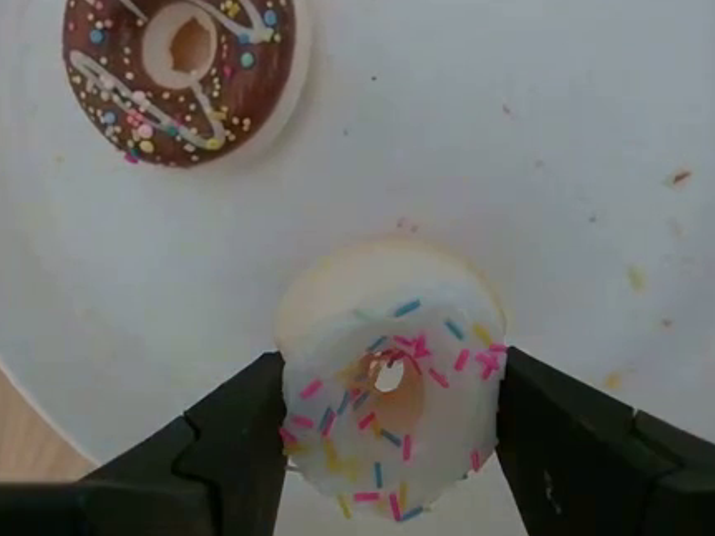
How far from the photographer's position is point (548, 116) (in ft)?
0.381

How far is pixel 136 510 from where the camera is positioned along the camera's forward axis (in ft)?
0.136

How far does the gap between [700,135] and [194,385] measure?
0.410ft

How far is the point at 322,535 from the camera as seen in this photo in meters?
0.139

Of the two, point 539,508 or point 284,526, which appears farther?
point 284,526

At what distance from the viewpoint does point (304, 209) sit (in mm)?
121

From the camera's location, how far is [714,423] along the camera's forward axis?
0.125m

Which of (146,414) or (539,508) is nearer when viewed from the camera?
(539,508)

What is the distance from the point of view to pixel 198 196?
0.395 feet

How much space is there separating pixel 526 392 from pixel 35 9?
12.2cm

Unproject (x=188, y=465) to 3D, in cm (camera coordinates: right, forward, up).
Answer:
(-1.9, 6.1, -2.3)

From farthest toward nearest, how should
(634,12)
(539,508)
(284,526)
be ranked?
(284,526) → (634,12) → (539,508)

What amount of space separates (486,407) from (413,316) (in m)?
0.022

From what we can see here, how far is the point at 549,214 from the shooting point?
120 millimetres

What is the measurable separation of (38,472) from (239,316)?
0.258 ft

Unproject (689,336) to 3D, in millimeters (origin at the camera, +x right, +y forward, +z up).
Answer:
(73, 120, -15)

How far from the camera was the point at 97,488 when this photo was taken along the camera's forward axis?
0.117 ft

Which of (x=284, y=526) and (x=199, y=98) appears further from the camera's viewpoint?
(x=284, y=526)

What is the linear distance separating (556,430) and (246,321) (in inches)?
2.87

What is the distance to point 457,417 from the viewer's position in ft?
0.321

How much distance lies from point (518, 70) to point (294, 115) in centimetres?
4.8

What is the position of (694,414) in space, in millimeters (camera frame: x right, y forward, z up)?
(76, 124, -33)

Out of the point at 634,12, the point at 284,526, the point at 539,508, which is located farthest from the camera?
the point at 284,526
